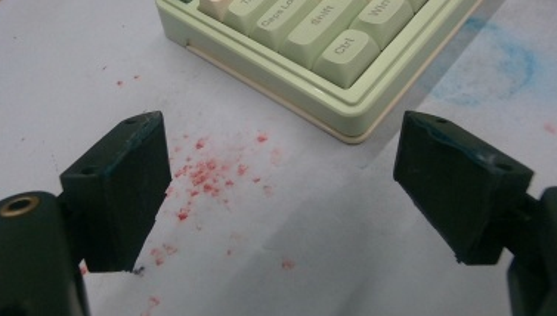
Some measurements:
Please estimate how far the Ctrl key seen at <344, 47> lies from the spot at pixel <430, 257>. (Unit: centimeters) 8.3 cm
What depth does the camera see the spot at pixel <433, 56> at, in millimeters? 144 mm
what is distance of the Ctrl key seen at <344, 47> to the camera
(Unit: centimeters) 12.6 cm
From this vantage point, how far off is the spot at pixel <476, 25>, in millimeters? 149 mm
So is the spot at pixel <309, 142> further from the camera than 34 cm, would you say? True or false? false
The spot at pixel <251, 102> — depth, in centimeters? 16.3 cm
